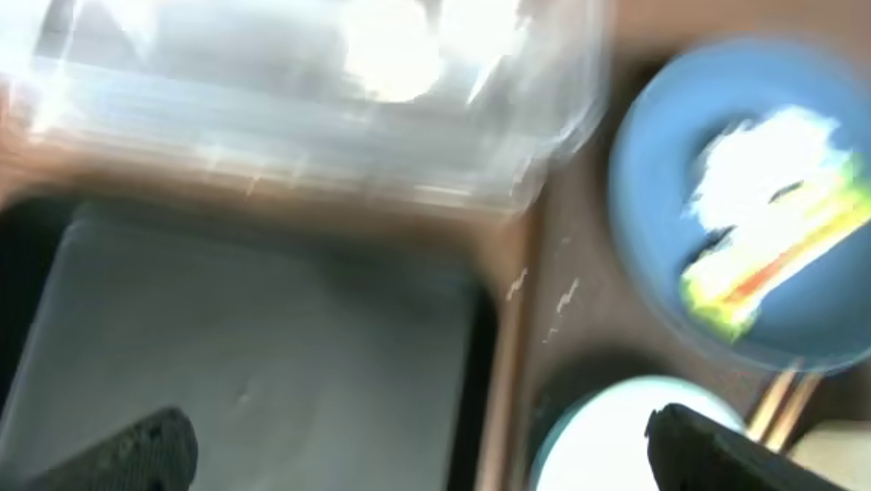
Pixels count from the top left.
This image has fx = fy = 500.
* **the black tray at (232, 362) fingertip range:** 22.1 cm
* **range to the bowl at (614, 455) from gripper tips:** 23.8 cm
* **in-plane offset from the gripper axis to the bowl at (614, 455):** 11.5 cm right / 15.8 cm down
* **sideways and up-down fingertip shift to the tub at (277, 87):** 9.0 cm left / 3.0 cm up
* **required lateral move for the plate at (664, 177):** right
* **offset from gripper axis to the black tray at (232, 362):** 10.8 cm left / 10.9 cm down
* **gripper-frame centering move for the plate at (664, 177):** 16.6 cm right / 2.6 cm down
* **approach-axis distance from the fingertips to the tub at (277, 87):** 26.2 cm
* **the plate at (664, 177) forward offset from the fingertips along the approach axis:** 25.1 cm
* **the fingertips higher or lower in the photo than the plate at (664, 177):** lower
